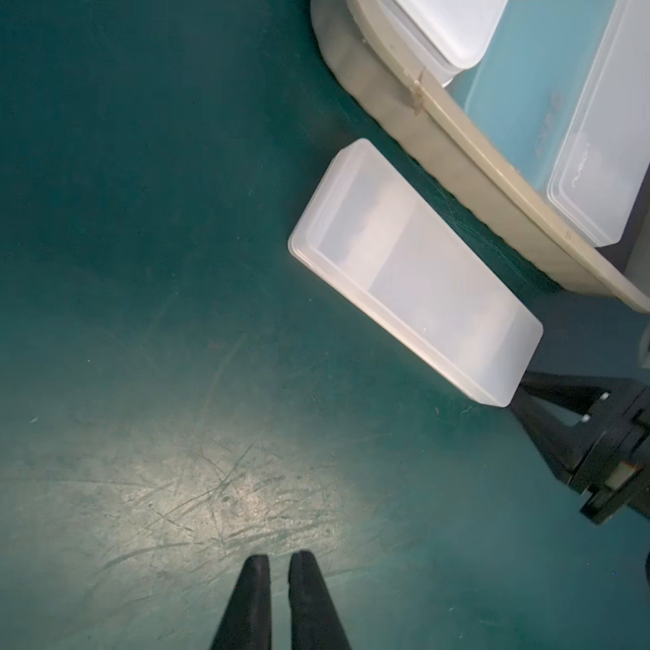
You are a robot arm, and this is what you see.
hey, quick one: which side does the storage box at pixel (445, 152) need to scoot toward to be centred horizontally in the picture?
left
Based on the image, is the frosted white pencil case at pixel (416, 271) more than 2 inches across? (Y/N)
Y
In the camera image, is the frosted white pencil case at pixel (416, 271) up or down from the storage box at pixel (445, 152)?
down
